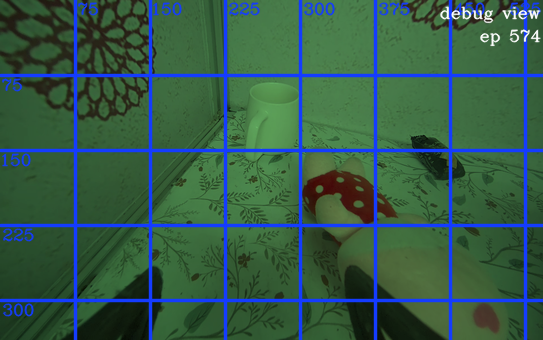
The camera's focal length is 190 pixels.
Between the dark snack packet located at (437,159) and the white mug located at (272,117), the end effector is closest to the white mug.
